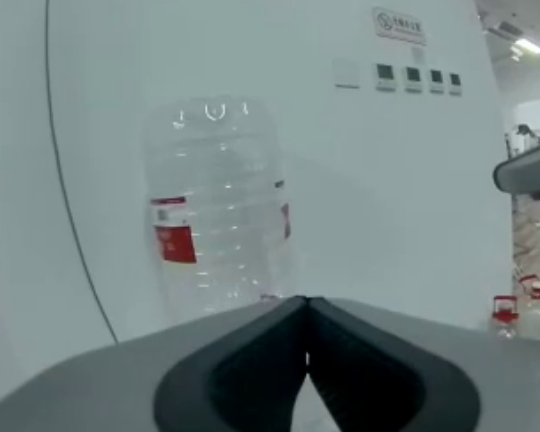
> Please determine how far apart the spot at pixel (470, 48) and the bottle seen at (220, 206) are.
132.7cm
> Tell which is farther away: the spot at pixel (388, 354) or the spot at pixel (342, 266).
the spot at pixel (342, 266)
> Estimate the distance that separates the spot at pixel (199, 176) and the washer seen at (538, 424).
I can't answer that: there isn't a washer in the photo.
